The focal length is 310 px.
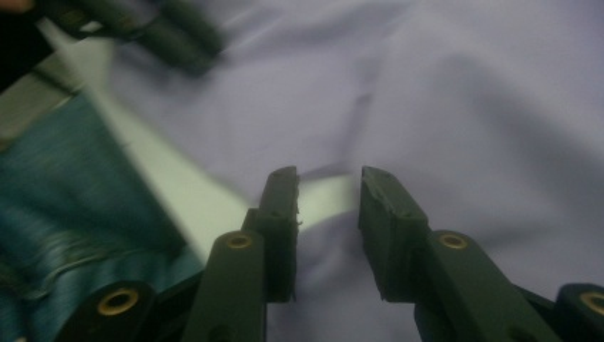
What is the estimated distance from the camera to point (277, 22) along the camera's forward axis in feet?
0.632

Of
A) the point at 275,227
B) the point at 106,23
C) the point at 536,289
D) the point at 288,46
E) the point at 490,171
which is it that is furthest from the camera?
the point at 288,46

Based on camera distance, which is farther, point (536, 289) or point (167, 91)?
point (167, 91)

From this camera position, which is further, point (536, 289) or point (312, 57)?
point (312, 57)

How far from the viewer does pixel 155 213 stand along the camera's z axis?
29.3cm

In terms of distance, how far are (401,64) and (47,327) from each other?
27.7cm

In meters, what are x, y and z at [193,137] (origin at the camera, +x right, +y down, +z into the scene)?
(-0.066, -0.020, 0.187)

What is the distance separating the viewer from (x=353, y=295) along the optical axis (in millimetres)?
127

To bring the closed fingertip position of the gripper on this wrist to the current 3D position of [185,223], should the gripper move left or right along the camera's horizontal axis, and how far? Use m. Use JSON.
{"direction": "left", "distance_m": 0.072}

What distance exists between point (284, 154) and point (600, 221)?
132 mm

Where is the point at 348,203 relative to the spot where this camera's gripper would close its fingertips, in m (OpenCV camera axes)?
(0.013, 0.009, 0.035)

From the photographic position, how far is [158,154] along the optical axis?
0.191m

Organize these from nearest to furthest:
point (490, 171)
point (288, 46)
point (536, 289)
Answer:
point (536, 289), point (490, 171), point (288, 46)

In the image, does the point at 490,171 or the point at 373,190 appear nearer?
the point at 373,190

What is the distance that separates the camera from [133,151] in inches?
7.75

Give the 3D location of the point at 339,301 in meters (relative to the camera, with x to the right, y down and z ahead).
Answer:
(0.016, 0.054, 0.129)

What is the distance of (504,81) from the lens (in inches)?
5.71

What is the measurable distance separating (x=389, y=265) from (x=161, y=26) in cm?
17.2

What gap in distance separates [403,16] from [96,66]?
0.221 meters

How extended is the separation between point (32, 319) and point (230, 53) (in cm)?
22.3

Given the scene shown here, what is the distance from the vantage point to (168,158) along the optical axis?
0.615ft

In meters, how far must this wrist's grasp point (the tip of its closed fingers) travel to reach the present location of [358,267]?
0.041

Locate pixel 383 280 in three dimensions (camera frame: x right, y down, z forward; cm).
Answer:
(2.1, 2.8, 7.9)

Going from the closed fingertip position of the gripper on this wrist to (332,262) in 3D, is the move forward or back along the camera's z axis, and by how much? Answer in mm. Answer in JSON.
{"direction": "forward", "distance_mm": 22}

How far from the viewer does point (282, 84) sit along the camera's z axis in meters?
0.184

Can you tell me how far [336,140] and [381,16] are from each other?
0.250 ft

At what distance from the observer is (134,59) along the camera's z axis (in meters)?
0.223
